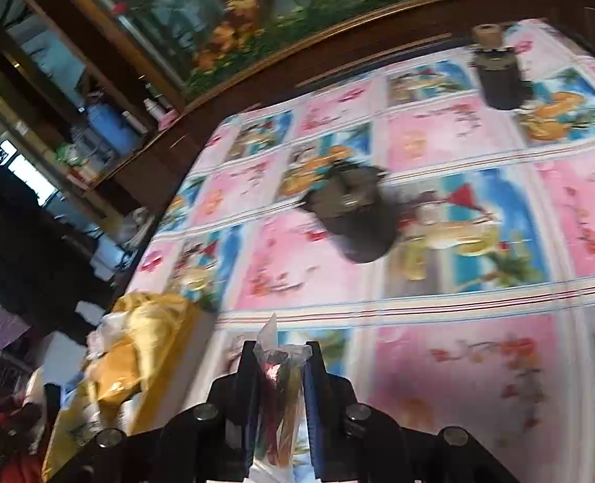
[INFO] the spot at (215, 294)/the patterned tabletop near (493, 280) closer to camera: patterned tabletop near (493, 280)
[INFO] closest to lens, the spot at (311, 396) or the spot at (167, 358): spot at (311, 396)
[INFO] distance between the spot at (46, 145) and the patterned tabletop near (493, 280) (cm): 233.0
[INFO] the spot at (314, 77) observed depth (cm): 115.7
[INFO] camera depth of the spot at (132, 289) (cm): 44.0
